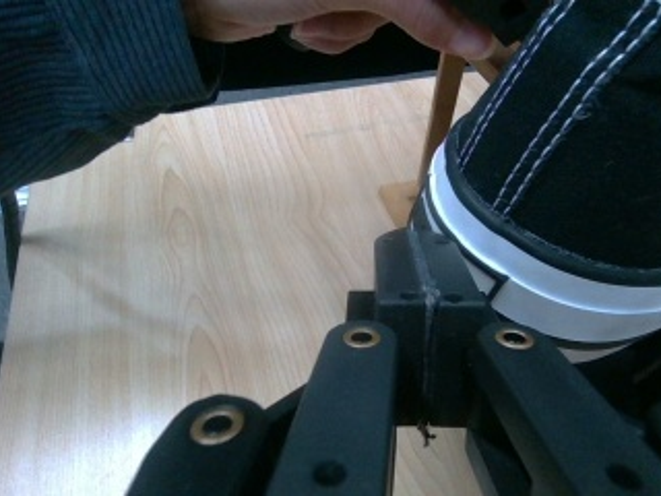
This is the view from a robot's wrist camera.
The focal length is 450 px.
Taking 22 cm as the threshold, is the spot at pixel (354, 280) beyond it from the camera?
Yes

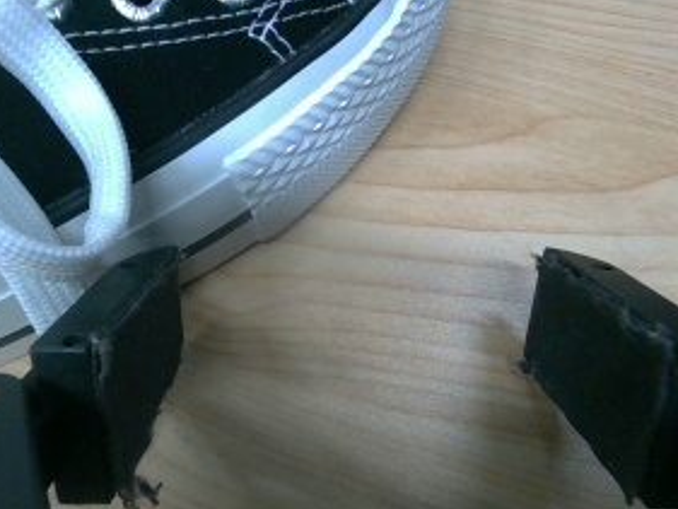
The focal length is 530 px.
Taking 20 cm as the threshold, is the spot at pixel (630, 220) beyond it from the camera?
No

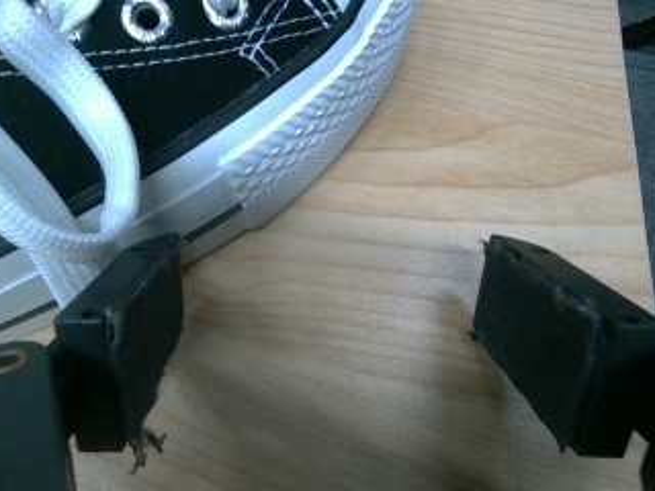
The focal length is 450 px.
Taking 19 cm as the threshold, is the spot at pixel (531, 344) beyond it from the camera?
No

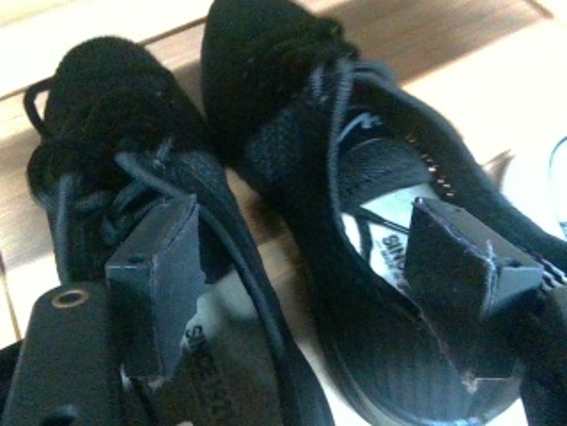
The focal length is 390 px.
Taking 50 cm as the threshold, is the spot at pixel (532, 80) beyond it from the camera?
No

